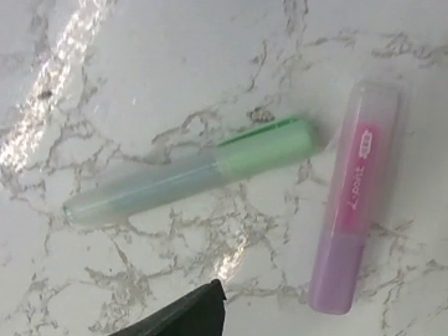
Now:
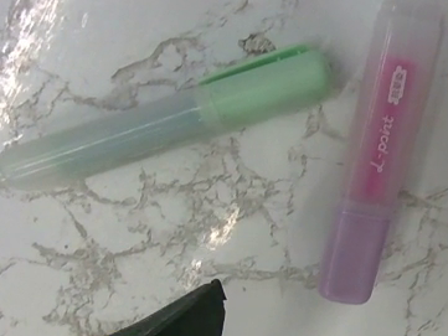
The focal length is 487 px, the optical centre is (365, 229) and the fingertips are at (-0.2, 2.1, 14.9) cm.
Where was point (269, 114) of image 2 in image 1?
[270, 166]
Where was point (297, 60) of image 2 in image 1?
[290, 127]
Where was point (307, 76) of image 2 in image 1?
[297, 139]
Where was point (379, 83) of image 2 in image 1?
[352, 142]
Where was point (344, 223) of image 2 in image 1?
[328, 249]
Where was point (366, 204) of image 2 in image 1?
[344, 234]
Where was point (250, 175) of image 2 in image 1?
[254, 212]
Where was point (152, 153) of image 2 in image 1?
[180, 196]
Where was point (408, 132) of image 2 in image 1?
[376, 178]
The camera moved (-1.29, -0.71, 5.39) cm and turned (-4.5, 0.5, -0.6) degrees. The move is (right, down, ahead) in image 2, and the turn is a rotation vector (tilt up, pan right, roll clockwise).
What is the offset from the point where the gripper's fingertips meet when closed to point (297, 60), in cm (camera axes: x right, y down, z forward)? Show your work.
Same point in image 1: (290, 127)
Lens distortion: small
With the camera's turn undone = (290, 127) rotated by (4.5, -0.5, 0.6) degrees = (285, 85)
Parallax in y = 85 - 60 = 25 px
Pixels from centre = 85 - 229 = -144 px
Depth = (focal length * move down - pixels from centre * move ahead) / parallax = (487 * (-0.71) - (-144) * 5.39) / 25 = (-345.77 - (-776.16)) / 25 = 430.39 / 25 = 17.2 cm
Right of the camera = (x - centre x) * depth / focal length = (297 - 365) * 17.2 / 487 = -2.4 cm
Down from the camera = (y - centre y) * depth / focal length = (60 - 229) * 17.2 / 487 = -6.0 cm
Offset = (right, down, depth) - fingertips = (-2.4, -6.0, 17.2) - (-0.2, 2.1, 14.9) = (-2.2, -8.1, 2.3) cm
Between the fingers? no
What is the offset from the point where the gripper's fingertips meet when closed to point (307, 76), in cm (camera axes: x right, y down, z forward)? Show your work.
Same point in image 1: (297, 139)
Lens distortion: small
With the camera's turn undone = (297, 139) rotated by (4.5, -0.5, 0.6) degrees = (293, 98)
Parallax in y = 98 - 76 = 22 px
Pixels from centre = 98 - 229 = -131 px
Depth = (focal length * move down - pixels from centre * move ahead) / parallax = (487 * (-0.71) - (-131) * 5.39) / 22 = (-345.77 - (-706.09)) / 22 = 360.32 / 22 = 16.4 cm
Right of the camera = (x - centre x) * depth / focal length = (307 - 365) * 16.4 / 487 = -2.0 cm
Down from the camera = (y - centre y) * depth / focal length = (76 - 229) * 16.4 / 487 = -5.2 cm
Offset = (right, down, depth) - fingertips = (-2.0, -5.2, 16.4) - (-0.2, 2.1, 14.9) = (-1.8, -7.3, 1.5) cm
Between the fingers? no
